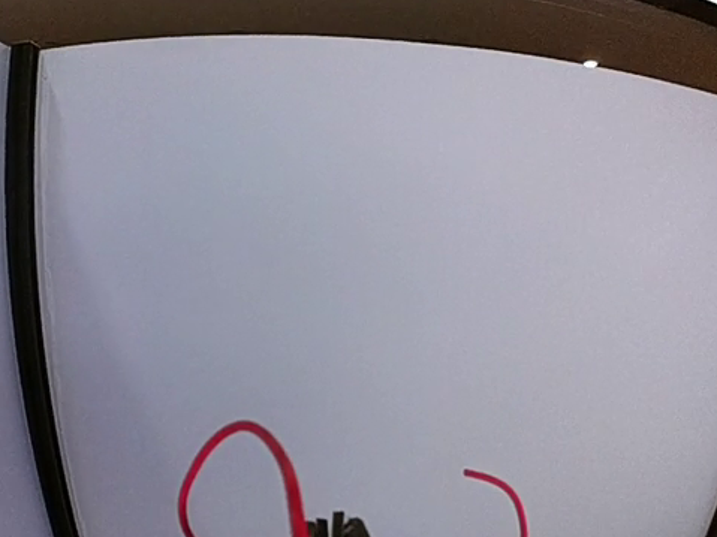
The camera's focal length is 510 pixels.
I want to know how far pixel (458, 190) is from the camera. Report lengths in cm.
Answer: About 63.3 cm.
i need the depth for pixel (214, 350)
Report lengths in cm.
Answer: About 61.3 cm.
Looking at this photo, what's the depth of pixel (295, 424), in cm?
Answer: About 64.2 cm.
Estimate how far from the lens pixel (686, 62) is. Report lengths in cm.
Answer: About 281.3 cm.
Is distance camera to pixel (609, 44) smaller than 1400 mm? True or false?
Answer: False.
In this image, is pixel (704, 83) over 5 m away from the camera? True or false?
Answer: False.
